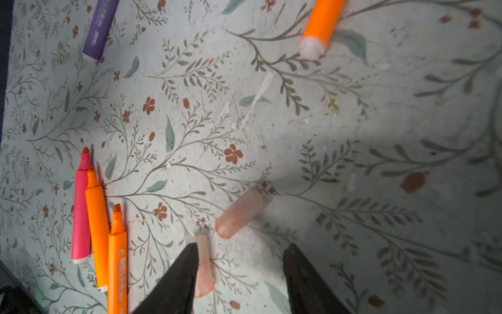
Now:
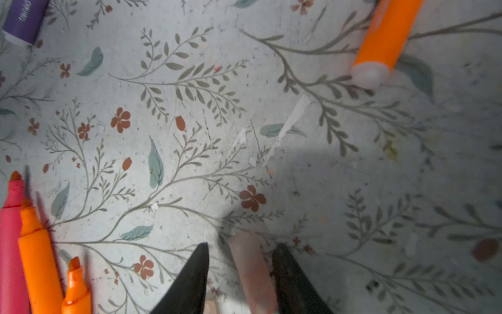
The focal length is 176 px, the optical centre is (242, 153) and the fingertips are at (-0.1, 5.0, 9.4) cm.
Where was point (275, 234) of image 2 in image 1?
[249, 181]
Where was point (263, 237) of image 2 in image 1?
[241, 184]
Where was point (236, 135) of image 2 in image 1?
[222, 107]
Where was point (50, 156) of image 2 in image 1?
[106, 136]
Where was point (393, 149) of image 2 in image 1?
[335, 105]
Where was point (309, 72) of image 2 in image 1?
[273, 54]
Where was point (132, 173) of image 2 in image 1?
[154, 142]
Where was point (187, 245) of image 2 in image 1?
[189, 193]
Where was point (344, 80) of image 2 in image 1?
[298, 56]
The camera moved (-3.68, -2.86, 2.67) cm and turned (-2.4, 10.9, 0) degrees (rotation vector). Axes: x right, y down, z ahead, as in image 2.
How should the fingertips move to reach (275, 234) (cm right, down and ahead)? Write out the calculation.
Same point in image 1: (249, 181)
Lens distortion: small
With the camera's turn undone = (249, 181) rotated by (2.4, -10.9, 0) degrees = (215, 174)
Parallax in x = 215 − 275 = -60 px
Pixels from centre = 215 − 242 = -27 px
Depth = (focal length × move right − pixels from centre × move ahead) / parallax = (176 × (-3.68) − (-27) × 2.67) / (-60) = (-647.68 − (-72.09)) / (-60) = -575.59 / (-60) = 9.6 cm
Right of the camera ≈ 1.8 cm
Down from the camera ≈ 4.2 cm
From the fingertips = (right, down, depth) − fingertips = (1.8, 4.2, 9.6) − (-0.1, 5.0, 9.4) = (1.9, -0.8, 0.2) cm
Between the fingers? maybe
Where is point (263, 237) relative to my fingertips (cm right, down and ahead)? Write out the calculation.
Same point in image 1: (241, 184)
Lens distortion: small
With the camera's turn undone = (241, 184) rotated by (2.4, -10.9, 0) degrees = (207, 177)
Parallax in y = 177 − 237 = -60 px
Pixels from centre = 177 − 153 = 24 px
Depth = (focal length × move down − pixels from centre × move ahead) / parallax = (176 × (-2.86) − 24 × 2.67) / (-60) = (-503.36 − 64.08) / (-60) = -567.44 / (-60) = 9.5 cm
Right of the camera ≈ 1.2 cm
Down from the camera ≈ 4.3 cm
From the fingertips = (right, down, depth) − fingertips = (1.2, 4.3, 9.5) − (-0.1, 5.0, 9.4) = (1.3, -0.7, 0.1) cm
Between the fingers? yes
